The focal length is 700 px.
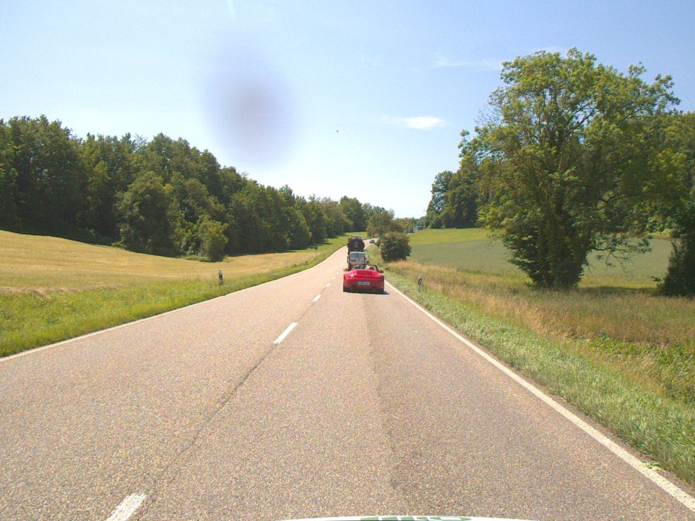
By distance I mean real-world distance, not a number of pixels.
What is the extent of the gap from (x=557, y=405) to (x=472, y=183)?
5694cm

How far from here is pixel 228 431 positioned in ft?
20.2

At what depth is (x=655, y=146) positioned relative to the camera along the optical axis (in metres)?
52.9

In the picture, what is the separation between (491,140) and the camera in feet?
192

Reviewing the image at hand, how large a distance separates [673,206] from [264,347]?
54573 millimetres

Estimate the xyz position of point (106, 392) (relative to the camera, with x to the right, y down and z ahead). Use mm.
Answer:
(-2647, 1385, 7839)

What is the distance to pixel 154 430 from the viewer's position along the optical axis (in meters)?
6.22

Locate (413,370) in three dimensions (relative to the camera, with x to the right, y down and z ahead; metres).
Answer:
(0.91, 1.45, 9.63)

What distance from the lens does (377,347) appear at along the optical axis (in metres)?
12.2

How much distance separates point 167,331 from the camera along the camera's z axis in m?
14.2

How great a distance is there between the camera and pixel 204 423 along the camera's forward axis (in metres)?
6.50

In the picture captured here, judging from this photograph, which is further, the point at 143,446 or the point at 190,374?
the point at 190,374

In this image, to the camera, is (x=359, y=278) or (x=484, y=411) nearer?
(x=484, y=411)

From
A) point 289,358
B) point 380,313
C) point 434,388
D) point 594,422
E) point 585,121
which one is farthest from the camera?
point 585,121

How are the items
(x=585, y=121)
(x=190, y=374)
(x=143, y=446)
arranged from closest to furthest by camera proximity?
(x=143, y=446) < (x=190, y=374) < (x=585, y=121)

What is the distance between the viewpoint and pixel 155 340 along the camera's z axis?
1276cm

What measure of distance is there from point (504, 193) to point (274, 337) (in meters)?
50.2

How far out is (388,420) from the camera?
21.8ft

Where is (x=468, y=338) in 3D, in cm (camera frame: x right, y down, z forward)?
(246, 152, 1419)

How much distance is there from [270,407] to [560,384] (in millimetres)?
3517

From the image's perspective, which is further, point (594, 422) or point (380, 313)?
point (380, 313)

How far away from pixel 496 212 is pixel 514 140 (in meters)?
6.12

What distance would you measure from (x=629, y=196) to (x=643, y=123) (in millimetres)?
7821
